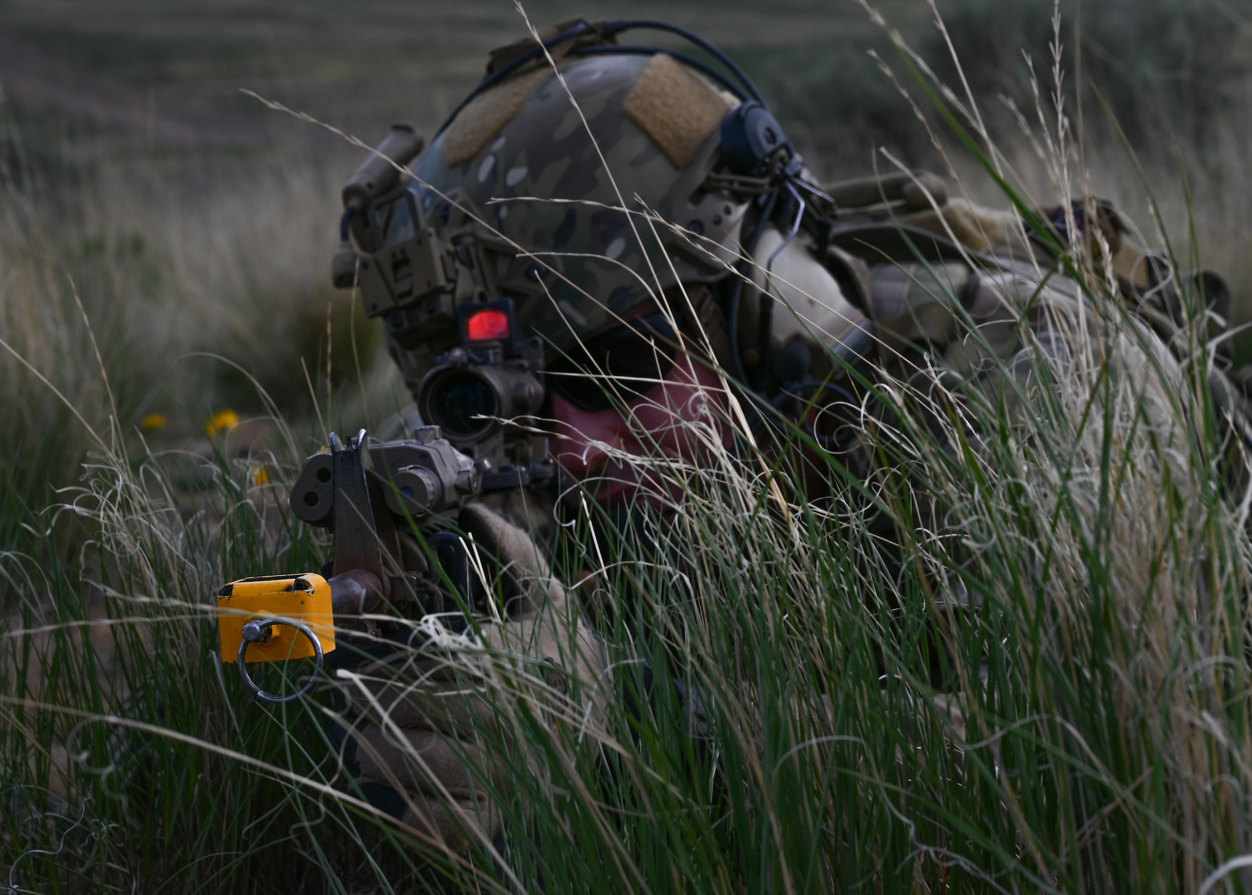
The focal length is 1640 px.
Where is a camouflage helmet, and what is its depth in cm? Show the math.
Pixel: (569, 193)
Edge pixels: (348, 284), (765, 111)
Apparent size = sqrt((765 - 348)^2 + (284 - 111)^2) = 451 px
Physical size: about 32.2 cm
Distance from the camera = focal length * physical size / apparent size = 1640 * 32.2 / 451 = 117.1 cm
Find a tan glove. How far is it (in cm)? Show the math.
Pixel: (477, 694)
Edge pixels: (402, 820), (549, 572)
Apparent size = sqrt((549 - 402)^2 + (820 - 572)^2) = 288 px
Physical size: about 13.8 cm
Distance from the camera = focal length * physical size / apparent size = 1640 * 13.8 / 288 = 78.6 cm
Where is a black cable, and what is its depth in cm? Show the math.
Pixel: (738, 290)
Edge pixels: (736, 377), (774, 192)
Apparent size = sqrt((774 - 736)^2 + (377 - 192)^2) = 189 px
Physical size: about 13.3 cm
Distance from the camera = focal length * physical size / apparent size = 1640 * 13.3 / 189 = 115.4 cm
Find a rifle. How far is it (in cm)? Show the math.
Pixel: (398, 510)
Edge pixels: (248, 687), (537, 341)
Apparent size = sqrt((537 - 248)^2 + (687 - 341)^2) = 451 px
Physical size: about 22.1 cm
Distance from the camera = focal length * physical size / apparent size = 1640 * 22.1 / 451 = 80.4 cm
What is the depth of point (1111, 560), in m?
0.62
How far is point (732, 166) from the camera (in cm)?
116.7
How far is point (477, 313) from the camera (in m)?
1.08
